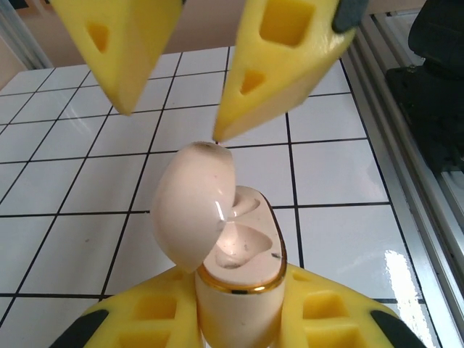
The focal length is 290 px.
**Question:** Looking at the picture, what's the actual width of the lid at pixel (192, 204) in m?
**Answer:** Just about 0.017 m.

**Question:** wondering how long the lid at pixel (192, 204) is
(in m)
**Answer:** That's around 0.030 m.

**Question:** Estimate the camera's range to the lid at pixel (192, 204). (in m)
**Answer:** Somewhere near 0.059 m.

